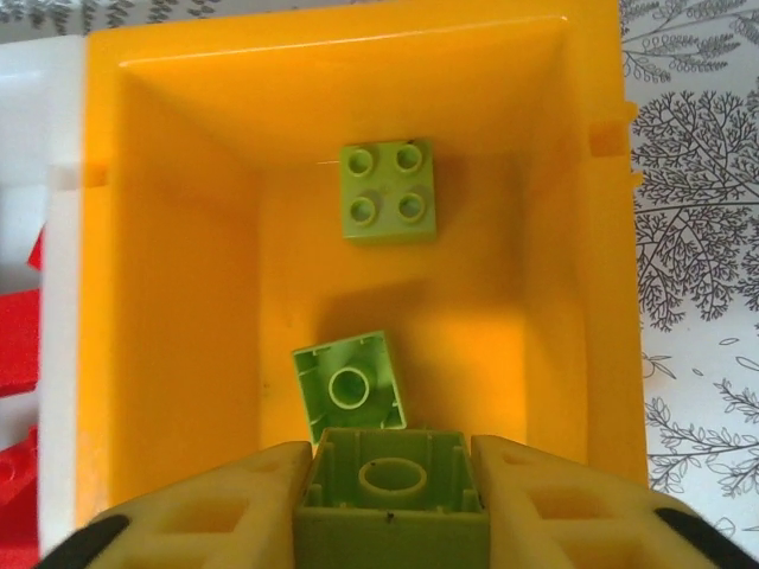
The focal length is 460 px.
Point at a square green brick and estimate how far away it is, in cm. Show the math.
Pixel: (386, 177)
Edges: (384, 143), (390, 242)
Size in the image = √((390 - 384)² + (242 - 143)²) = 99 px
Physical size ≈ 3.3 cm
Distance = focal length · physical size / size in the image = 460 · 3.3 / 99 = 15.3 cm
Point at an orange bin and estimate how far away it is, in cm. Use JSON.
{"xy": [219, 269], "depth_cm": 14.9}
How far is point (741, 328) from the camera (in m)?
0.15
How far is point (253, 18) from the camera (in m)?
0.10
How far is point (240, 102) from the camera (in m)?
0.12
